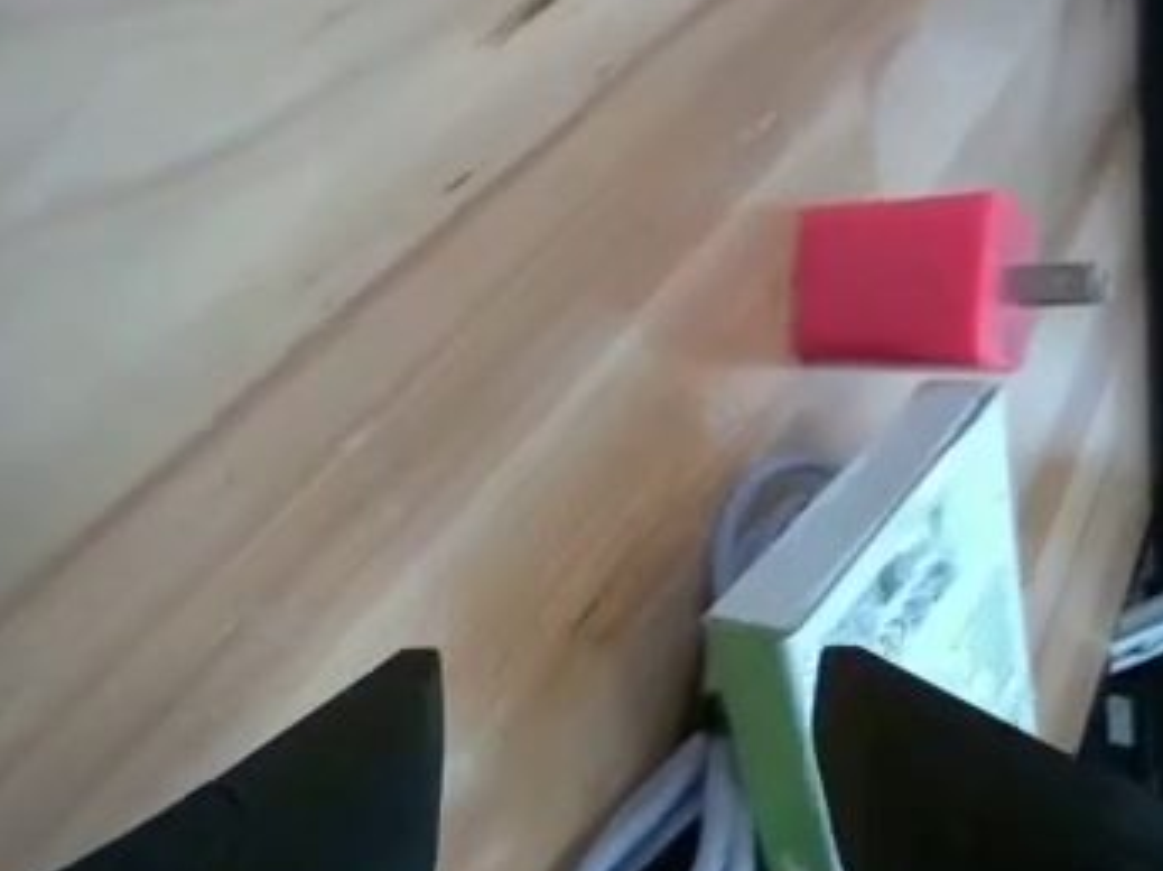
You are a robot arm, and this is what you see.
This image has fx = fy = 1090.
Input: Would the box at (912,566) be on the right or left hand side of a person facing the camera head-on?
[A] right
[B] left
Output: B
Input: Which way should the gripper drift, right or left, to bump into the cube at (909,274)?
[A] right
[B] left
Output: A
